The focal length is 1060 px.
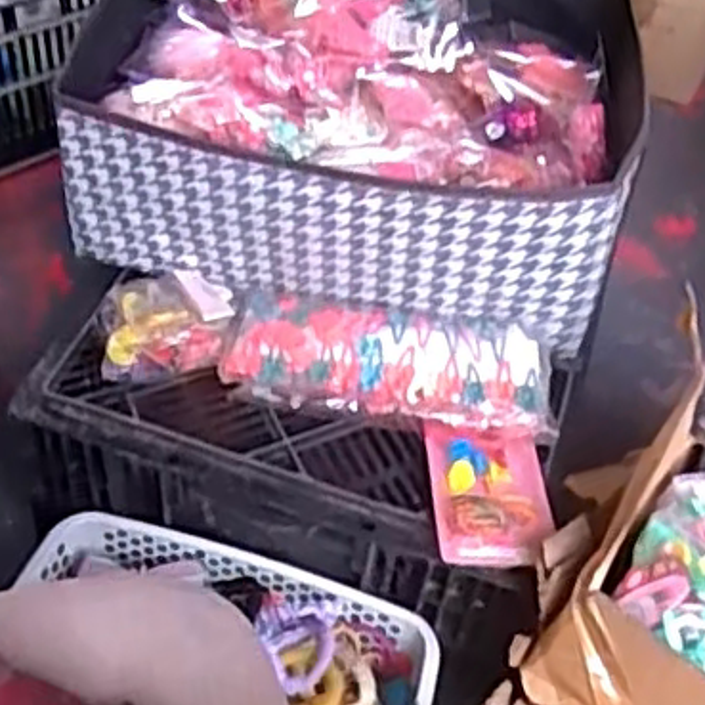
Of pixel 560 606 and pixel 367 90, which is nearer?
pixel 560 606

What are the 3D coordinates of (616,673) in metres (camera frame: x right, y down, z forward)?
(0.150, 0.180, 0.621)

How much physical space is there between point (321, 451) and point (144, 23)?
1.223ft

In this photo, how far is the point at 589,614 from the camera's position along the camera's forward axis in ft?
2.030

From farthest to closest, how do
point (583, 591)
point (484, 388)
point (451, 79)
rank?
point (451, 79), point (484, 388), point (583, 591)

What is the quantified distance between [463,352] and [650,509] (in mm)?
167

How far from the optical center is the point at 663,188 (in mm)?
1283

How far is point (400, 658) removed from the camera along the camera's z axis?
80.8 cm

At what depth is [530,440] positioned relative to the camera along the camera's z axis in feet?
2.479

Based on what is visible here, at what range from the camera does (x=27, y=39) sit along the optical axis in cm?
114.3

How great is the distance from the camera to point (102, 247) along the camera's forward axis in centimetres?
83.8

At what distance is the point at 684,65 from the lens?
1333mm

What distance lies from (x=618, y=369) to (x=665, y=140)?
43.2 cm

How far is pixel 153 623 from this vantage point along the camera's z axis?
36.3cm

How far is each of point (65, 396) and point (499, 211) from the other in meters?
0.341

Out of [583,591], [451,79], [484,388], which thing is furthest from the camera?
[451,79]

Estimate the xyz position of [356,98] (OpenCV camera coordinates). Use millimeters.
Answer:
(3, -193, 791)

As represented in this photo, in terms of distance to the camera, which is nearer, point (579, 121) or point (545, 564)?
point (545, 564)

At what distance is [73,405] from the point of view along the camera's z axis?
2.539ft

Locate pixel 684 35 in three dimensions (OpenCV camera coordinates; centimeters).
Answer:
(42.1, -40.2, 131.2)

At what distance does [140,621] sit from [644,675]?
13.95 inches

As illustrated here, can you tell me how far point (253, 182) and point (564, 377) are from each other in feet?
0.925

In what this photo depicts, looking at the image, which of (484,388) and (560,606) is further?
(484,388)
